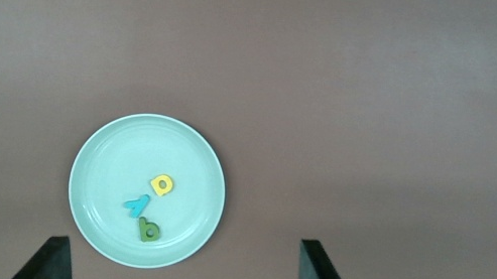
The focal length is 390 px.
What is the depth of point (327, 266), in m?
0.125
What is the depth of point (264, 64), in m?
0.519
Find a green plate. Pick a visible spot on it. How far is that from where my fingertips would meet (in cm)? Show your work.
Where the fingertips would meet: at (188, 248), depth: about 16.4 cm
Green plate: at (147, 190), depth: about 51.6 cm
Forward = object depth - fingertip depth = 51.6 - 16.4 = 35.2 cm
Right of the fingertips: about -7.7 cm
Down from the fingertips: about 5.2 cm
Total distance = sqrt(forward^2 + right^2 + down^2) = sqrt(35.2^2 + (-7.7)^2 + 5.2^2) = 36.4 cm
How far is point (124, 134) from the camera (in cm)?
50.9
